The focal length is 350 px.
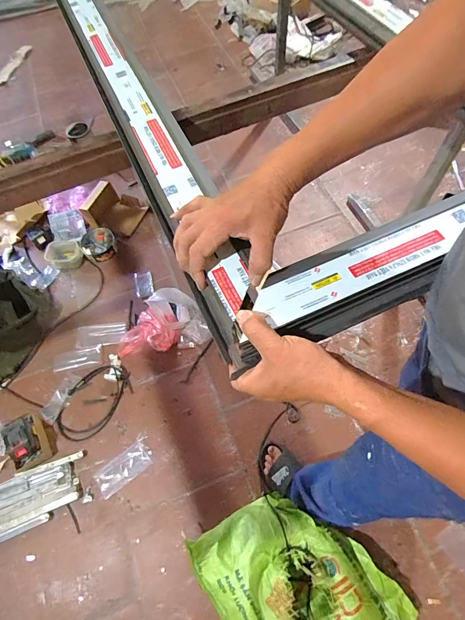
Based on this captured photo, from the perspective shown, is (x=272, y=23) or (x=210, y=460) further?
(x=272, y=23)

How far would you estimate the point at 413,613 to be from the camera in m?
0.91

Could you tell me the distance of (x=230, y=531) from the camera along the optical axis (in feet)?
3.21

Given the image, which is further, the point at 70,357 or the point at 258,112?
the point at 70,357

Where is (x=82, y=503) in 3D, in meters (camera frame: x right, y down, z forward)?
(-0.472, 0.611, 1.098)

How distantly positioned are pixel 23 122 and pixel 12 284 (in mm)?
1278

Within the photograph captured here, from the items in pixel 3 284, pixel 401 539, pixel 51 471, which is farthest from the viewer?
pixel 3 284

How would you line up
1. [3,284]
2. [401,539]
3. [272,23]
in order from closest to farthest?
[401,539] < [3,284] < [272,23]

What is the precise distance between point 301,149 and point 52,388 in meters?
1.25

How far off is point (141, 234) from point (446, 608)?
1615 millimetres

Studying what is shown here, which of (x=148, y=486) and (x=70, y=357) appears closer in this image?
(x=148, y=486)

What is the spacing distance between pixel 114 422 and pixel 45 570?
44.9 centimetres

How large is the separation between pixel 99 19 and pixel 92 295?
963mm

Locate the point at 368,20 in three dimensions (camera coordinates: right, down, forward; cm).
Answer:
(25.4, -54.0, 65.0)

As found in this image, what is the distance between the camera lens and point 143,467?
44.86 inches

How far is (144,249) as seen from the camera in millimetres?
1528

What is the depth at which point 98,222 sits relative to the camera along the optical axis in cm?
156.1

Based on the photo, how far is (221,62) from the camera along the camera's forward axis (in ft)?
6.86

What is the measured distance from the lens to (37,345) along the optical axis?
1.33 m

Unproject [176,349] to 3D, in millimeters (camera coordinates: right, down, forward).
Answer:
(-211, 147, 1308)

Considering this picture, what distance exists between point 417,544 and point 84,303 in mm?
1396

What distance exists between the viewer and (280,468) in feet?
3.45

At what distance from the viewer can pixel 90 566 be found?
3.426 ft
